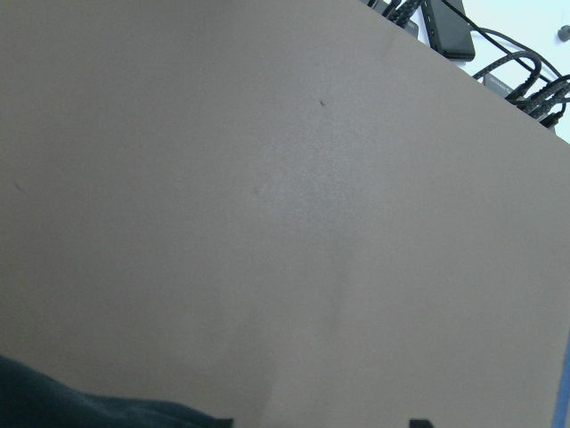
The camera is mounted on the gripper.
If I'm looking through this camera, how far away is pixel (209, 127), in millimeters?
208
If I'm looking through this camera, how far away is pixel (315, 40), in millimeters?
241
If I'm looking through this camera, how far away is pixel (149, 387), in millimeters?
176
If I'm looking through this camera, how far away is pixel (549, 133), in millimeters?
299
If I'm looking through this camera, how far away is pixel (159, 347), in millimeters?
181
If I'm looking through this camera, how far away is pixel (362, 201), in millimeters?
232
